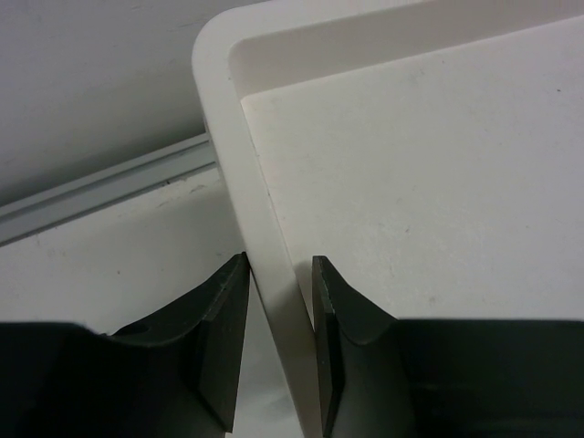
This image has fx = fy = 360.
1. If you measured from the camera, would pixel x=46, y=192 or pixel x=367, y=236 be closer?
Pixel x=367, y=236 is nearer the lens.
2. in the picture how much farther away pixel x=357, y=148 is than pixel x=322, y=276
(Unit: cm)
Close to 5 centimeters.
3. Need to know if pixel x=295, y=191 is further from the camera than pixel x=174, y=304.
Yes.
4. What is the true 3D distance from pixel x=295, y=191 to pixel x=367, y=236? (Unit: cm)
~4 centimeters
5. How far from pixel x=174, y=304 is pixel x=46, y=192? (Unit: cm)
Close to 40 centimeters.
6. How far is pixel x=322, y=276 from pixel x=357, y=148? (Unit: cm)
Around 7 centimeters.
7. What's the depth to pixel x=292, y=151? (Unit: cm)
Close to 16 centimeters.
